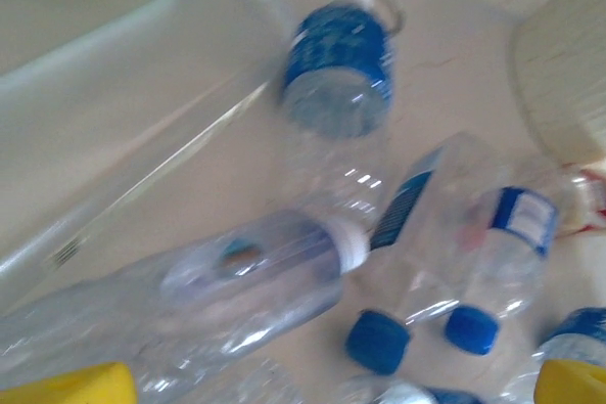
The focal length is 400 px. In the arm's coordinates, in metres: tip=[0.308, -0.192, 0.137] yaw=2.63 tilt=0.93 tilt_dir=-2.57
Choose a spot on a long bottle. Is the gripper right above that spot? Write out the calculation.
Long bottle: pixel (182, 312)
Going straight down, the gripper lands at: (200, 379)
Offset right in the image ~ -0.022 m
Offset up in the image ~ 0.023 m
Image right, in the arm's axes = (cos(yaw), sin(yaw)) = (cos(2.63), sin(2.63)) = (-0.872, 0.490)
Image up, in the arm's axes = (-sin(yaw), cos(yaw)) = (-0.490, -0.872)
Move = offset right * image right + offset up * image up = -0.022 * (-0.872, 0.490) + 0.023 * (-0.490, -0.872) = (0.008, -0.031) m
Target = tip + move = (0.308, -0.192) + (0.008, -0.031) = (0.316, -0.223) m
Length of the move = sqrt(0.008**2 + (-0.031)**2) = 0.032 m
Lined up (within 0.02 m)? 0.032 >= 0.02, so no
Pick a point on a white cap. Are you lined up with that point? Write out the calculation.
White cap: pixel (348, 235)
Going straight down, the gripper lands at: (200, 379)
Offset right in the image ~ 0.057 m
Offset up in the image ~ 0.069 m
Image right, in the arm's axes = (cos(yaw), sin(yaw)) = (cos(2.63), sin(2.63)) = (-0.872, 0.490)
Image up, in the arm's axes = (-sin(yaw), cos(yaw)) = (-0.490, -0.872)
Move = offset right * image right + offset up * image up = 0.057 * (-0.872, 0.490) + 0.069 * (-0.490, -0.872) = (-0.084, -0.032) m
Target = tip + move = (0.308, -0.192) + (-0.084, -0.032) = (0.224, -0.224) m
Length of the move = sqrt((-0.084)**2 + (-0.032)**2) = 0.090 m
Lined up (within 0.02 m)? 0.090 >= 0.02, so no
